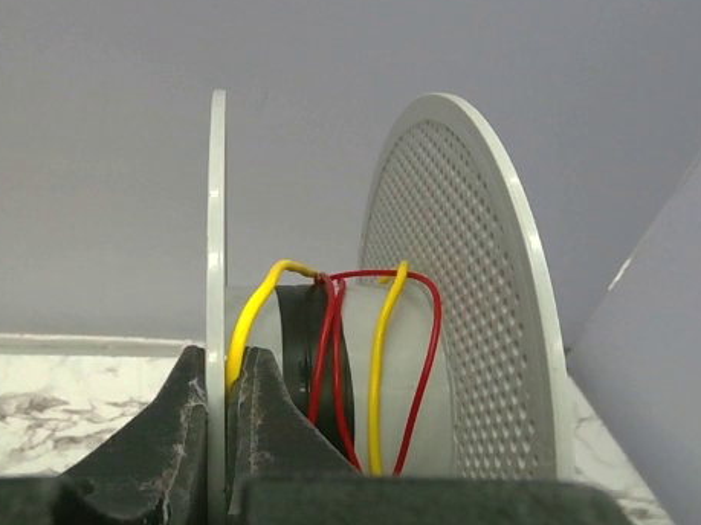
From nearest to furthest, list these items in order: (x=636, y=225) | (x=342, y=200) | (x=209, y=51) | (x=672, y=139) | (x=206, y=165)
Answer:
1. (x=209, y=51)
2. (x=206, y=165)
3. (x=342, y=200)
4. (x=672, y=139)
5. (x=636, y=225)

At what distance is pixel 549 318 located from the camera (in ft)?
0.432

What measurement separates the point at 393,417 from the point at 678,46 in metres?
0.693

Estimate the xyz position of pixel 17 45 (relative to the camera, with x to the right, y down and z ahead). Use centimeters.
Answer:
(-28.3, -18.6, 53.3)

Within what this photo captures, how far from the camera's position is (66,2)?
20.64 inches

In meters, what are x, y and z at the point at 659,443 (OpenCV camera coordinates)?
(0.378, 0.225, 0.865)

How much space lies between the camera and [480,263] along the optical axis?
0.158 metres

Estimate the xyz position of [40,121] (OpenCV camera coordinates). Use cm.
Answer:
(-28.6, -13.1, 58.0)

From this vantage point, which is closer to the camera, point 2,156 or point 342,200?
point 2,156

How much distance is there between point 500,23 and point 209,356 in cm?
60.7

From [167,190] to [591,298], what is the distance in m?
0.608

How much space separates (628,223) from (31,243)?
71.5 cm

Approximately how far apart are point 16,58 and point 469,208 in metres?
0.517

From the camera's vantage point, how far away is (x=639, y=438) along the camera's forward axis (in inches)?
34.74

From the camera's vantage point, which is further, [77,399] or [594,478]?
[594,478]

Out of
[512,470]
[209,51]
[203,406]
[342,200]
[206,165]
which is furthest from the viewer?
[342,200]

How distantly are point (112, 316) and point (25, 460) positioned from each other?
200 millimetres

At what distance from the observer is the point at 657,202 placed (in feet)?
2.845

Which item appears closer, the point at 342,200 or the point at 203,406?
the point at 203,406

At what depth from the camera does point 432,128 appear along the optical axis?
192 millimetres

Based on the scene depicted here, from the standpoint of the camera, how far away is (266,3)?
574mm

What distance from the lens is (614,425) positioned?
91.4 cm

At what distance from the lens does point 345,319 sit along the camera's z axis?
183mm
